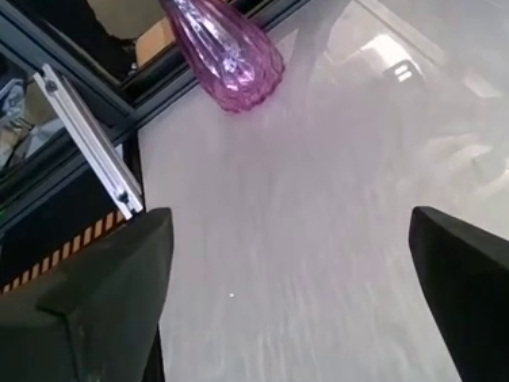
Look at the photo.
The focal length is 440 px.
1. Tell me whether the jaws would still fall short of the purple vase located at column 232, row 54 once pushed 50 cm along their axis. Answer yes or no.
No.
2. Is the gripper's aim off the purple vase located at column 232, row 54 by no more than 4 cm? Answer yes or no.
Yes.
